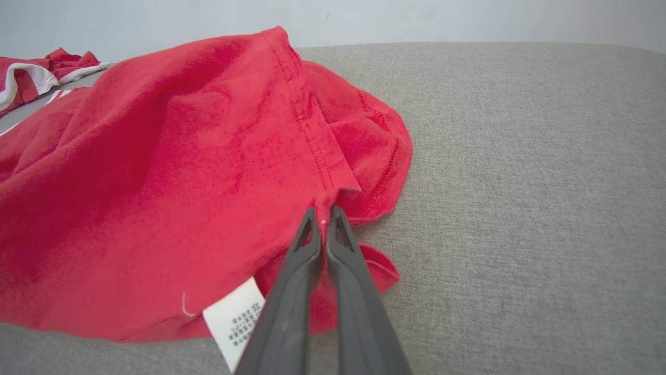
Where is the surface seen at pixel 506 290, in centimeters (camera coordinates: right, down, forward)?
(8.0, 3.8, 11.7)

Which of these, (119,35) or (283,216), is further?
(119,35)

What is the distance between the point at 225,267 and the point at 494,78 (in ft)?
0.877

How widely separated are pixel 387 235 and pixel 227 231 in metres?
0.090

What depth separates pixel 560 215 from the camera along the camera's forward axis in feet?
0.437

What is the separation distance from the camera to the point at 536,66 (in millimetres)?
240

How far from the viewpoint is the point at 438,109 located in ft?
0.662

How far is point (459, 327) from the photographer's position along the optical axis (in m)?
0.111

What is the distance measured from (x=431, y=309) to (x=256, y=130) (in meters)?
0.151

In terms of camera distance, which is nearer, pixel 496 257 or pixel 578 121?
pixel 496 257

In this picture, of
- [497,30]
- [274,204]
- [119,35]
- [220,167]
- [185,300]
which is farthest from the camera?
[119,35]

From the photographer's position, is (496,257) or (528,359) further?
(496,257)

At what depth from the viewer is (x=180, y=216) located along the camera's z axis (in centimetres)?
15.6

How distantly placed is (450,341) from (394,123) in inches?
5.59

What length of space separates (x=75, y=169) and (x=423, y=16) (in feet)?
1.736

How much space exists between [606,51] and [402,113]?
0.260 meters

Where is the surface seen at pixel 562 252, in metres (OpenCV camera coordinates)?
(0.112, 0.022, 0.122)

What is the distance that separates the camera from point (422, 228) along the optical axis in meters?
0.141

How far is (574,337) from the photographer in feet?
0.334

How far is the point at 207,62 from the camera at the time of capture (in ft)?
0.619

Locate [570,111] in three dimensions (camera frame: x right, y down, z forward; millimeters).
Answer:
(178, -72, 186)

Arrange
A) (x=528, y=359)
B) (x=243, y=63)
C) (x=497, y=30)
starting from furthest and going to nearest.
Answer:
(x=497, y=30)
(x=243, y=63)
(x=528, y=359)

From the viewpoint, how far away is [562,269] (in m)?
0.117
